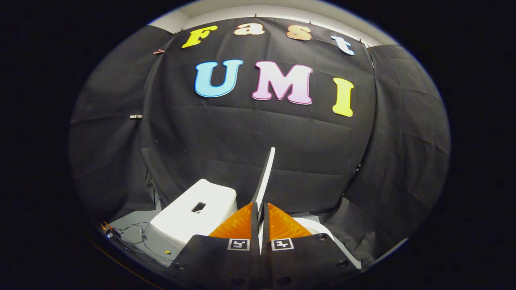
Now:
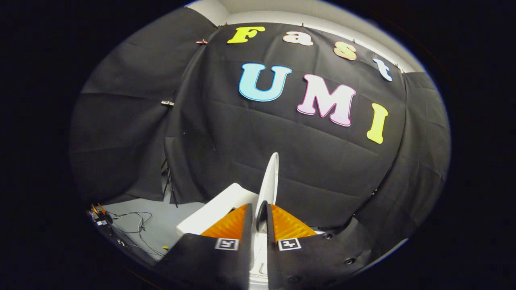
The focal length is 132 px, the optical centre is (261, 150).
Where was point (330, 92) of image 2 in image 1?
[284, 74]
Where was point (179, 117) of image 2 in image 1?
[149, 127]
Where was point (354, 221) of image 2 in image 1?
[346, 201]
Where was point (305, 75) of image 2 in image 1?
[257, 63]
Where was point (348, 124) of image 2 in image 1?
[309, 102]
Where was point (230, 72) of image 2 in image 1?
[186, 75]
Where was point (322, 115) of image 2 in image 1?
[279, 98]
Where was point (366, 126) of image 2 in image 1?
[330, 101]
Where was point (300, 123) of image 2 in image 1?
[259, 110]
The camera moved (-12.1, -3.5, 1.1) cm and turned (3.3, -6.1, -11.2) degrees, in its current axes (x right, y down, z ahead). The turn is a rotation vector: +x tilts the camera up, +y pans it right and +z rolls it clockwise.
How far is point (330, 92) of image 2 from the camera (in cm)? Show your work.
Same point in image 1: (284, 74)
Lens distortion: too large to triangulate
Depth by eye ≈ 68.5 cm
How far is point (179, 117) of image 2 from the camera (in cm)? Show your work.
Same point in image 1: (149, 127)
Lens distortion: too large to triangulate
Depth by eye ≈ 84.7 cm
